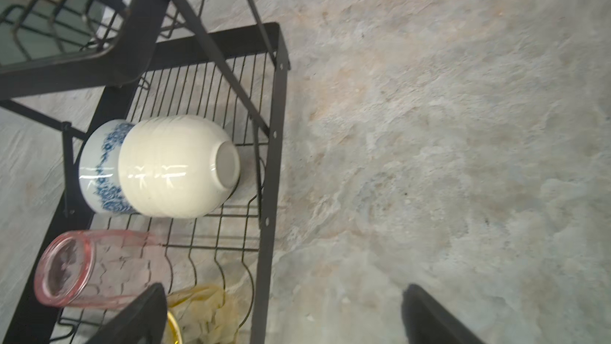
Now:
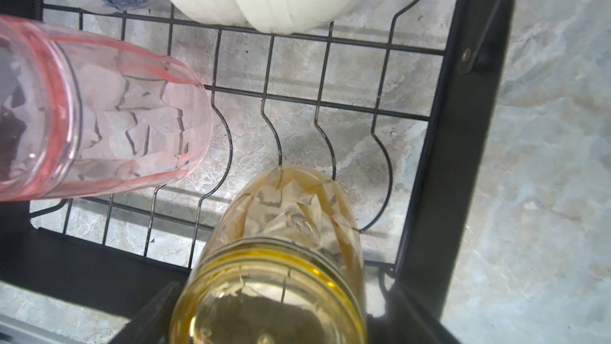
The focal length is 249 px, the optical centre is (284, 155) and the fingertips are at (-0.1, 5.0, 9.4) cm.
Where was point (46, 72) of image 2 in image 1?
[85, 250]
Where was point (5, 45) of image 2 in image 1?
[73, 241]
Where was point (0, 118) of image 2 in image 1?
[63, 270]
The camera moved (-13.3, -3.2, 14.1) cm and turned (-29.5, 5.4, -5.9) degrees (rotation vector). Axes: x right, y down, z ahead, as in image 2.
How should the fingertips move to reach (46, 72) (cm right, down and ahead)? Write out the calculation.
Same point in image 1: (85, 250)
Lens distortion: small, but non-square pixels can throw off triangulation
Depth by eye ≈ 8.3 cm
Right of the camera ≈ -8.0 cm
Down from the camera ≈ -2.6 cm
Offset = (right, down, depth) - fingertips = (-8.0, -2.6, 8.3) - (-0.1, 5.0, 9.4) = (-7.9, -7.6, -1.1) cm
Between the fingers? no
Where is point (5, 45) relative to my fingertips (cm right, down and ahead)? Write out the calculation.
Same point in image 1: (73, 241)
Lens distortion: small, but non-square pixels can throw off triangulation
Depth by eye ≈ 8.4 cm
Right of the camera ≈ -9.4 cm
Down from the camera ≈ -3.5 cm
Offset = (right, down, depth) - fingertips = (-9.4, -3.5, 8.4) - (-0.1, 5.0, 9.4) = (-9.3, -8.5, -1.0) cm
Between the fingers? no
